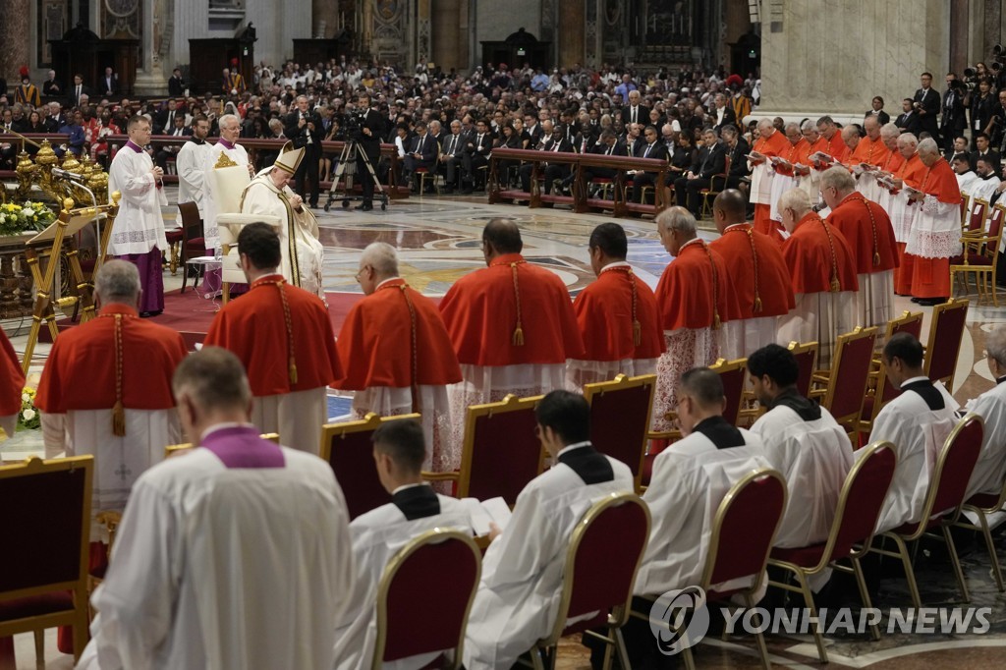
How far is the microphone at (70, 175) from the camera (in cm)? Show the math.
Edges: (51, 170), (84, 180)
Physical size across the line of sight ~ 27.5 cm
Size in pixels = sqrt((84 - 51)**2 + (180 - 170)**2) = 34 px
Focal length ~ 1420 px
Depth = focal length * physical size / size in pixels = 1420 * 27.5 / 34 = 1148.5 cm
